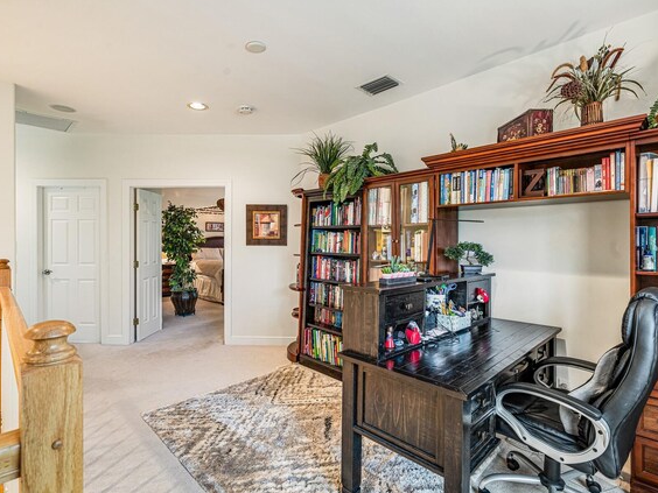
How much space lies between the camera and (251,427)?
2.47 meters

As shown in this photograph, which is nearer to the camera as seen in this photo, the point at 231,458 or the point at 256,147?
the point at 231,458

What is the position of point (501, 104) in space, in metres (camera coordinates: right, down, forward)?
(1.32, -1.09, 2.71)

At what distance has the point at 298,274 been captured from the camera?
390 centimetres

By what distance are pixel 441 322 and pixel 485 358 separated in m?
0.46

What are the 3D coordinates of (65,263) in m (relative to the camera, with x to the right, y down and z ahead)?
(-3.34, 0.22, 4.42)

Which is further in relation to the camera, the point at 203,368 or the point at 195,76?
the point at 203,368

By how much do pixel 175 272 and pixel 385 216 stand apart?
424 cm

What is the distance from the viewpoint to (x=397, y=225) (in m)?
2.93

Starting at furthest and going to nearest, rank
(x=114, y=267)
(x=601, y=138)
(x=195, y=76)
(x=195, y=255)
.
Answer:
(x=195, y=255) → (x=114, y=267) → (x=195, y=76) → (x=601, y=138)

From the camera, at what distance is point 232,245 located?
4.43 meters

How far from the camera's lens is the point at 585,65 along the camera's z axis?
2.04m

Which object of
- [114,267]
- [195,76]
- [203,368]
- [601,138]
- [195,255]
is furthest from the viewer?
[195,255]

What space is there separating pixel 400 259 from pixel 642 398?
1.73 metres

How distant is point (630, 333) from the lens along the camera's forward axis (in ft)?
4.66

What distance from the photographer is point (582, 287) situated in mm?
2325

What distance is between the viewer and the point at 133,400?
113 inches

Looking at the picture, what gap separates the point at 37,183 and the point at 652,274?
19.3ft

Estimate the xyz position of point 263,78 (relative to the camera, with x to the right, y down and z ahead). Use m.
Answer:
(-0.55, -1.39, 2.91)

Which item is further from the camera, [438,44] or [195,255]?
[195,255]

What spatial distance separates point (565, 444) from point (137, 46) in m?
3.37

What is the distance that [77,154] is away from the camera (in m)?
4.33

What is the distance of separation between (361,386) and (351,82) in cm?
244
